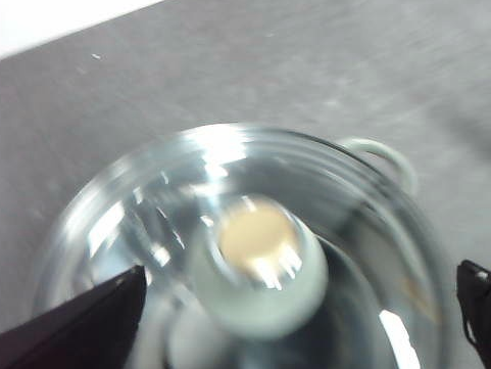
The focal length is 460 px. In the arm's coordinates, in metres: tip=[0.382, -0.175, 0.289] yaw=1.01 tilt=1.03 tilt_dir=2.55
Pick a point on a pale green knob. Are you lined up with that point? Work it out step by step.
Pale green knob: pixel (259, 264)
Where the gripper would land, going straight down: below the picture
Gap right in the picture ≈ -0.016 m
Gap up in the picture ≈ 0.046 m
Picture right, in the arm's axes = (cos(yaw), sin(yaw)) = (cos(1.01), sin(1.01)) = (0.532, 0.847)
Picture up, in the arm's axes = (-sin(yaw), cos(yaw)) = (-0.847, 0.532)
Move = gap right × picture right + gap up × picture up = -0.016 × (0.532, 0.847) + 0.046 × (-0.847, 0.532) = (-0.047, 0.011) m
Goal = tip + move = (0.382, -0.175) + (-0.047, 0.011) = (0.335, -0.164) m
Length of the move = √((-0.047)² + 0.011²) = 0.048 m
Lined up (within 0.02 m)? 0.048 ≥ 0.02, so no
